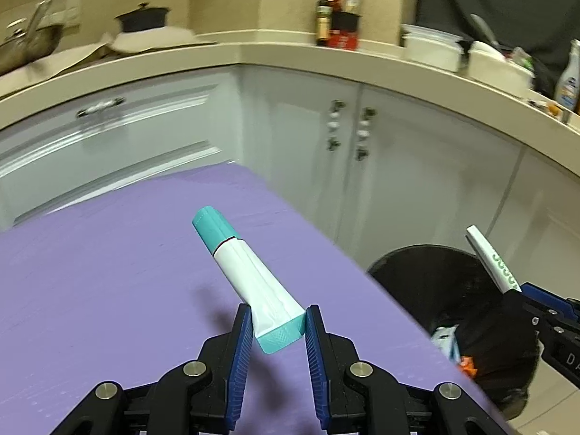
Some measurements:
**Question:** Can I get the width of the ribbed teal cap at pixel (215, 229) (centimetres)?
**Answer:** 1.7 centimetres.

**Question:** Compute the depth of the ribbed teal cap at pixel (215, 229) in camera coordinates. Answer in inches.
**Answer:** 6.0 inches.

